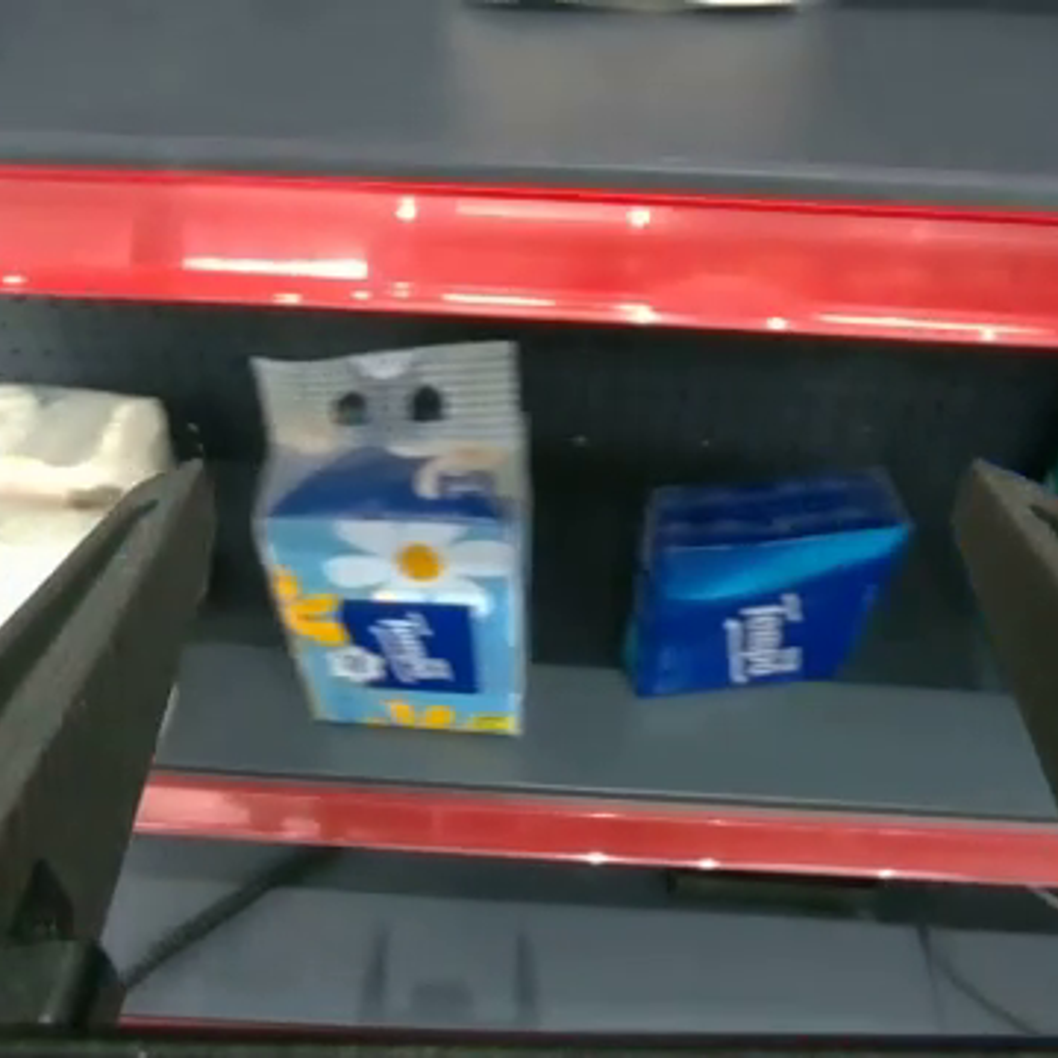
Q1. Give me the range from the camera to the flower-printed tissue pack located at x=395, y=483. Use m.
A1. 0.504 m.

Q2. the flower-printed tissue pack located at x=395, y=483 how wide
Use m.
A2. 0.140 m.

